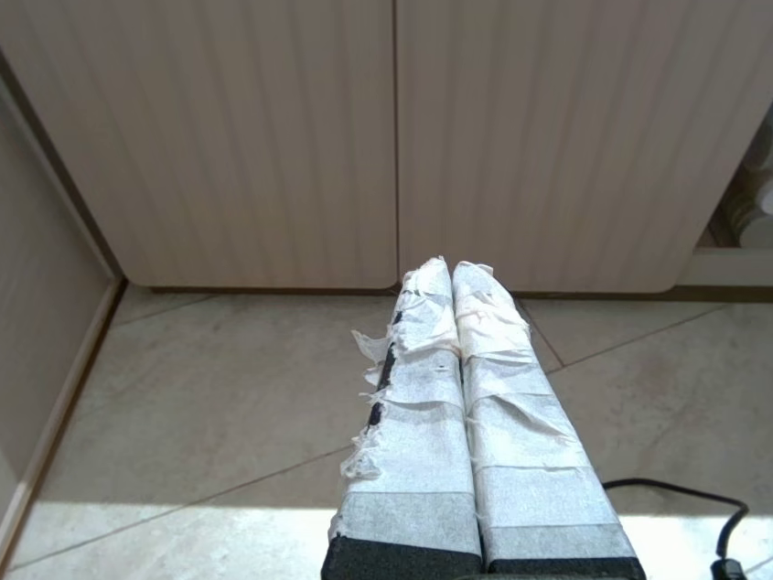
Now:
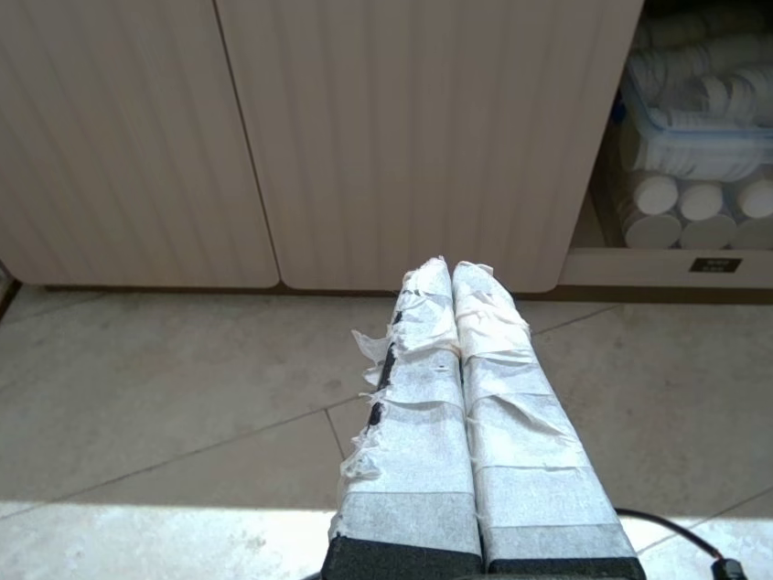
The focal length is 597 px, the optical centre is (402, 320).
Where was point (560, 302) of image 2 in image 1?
[670, 302]
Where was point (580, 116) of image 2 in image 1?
[735, 117]
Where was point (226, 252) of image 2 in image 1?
[349, 253]
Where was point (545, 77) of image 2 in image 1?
[710, 78]
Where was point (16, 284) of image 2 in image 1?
[123, 286]
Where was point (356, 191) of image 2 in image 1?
[494, 192]
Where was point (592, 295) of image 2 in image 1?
[701, 295]
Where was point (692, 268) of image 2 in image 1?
out of view
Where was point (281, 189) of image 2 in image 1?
[419, 190]
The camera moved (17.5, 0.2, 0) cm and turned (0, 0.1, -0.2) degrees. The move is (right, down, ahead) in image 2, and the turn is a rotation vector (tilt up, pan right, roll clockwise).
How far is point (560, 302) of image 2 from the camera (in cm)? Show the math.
Same point in image 1: (670, 302)
Lens distortion: small
Without the rotation = (670, 302) rotated by (0, -0.1, 0.2) degrees = (669, 303)
Shift in x = 669 − 560 = 109 px
Pixels from centre = 669 − 402 = 267 px
Depth = (focal length × move right − pixels from centre × move ahead) ÷ shift = (597 × 17.5 − 267 × 0) ÷ 109 = (10447.5 − 0) ÷ 109 = 10447.5 ÷ 109 = 95.8 cm
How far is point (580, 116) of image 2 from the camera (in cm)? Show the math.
Same point in image 1: (735, 117)
Lens distortion: small
Without the rotation = (735, 117) rotated by (0, -0.1, 0.2) degrees = (734, 118)
Shift in x = 734 − 580 = 154 px
Pixels from centre = 734 − 402 = 332 px
Depth = (focal length × move right − pixels from centre × move ahead) ÷ shift = (597 × 17.5 − 332 × 0) ÷ 154 = (10447.5 − 0) ÷ 154 = 10447.5 ÷ 154 = 67.8 cm
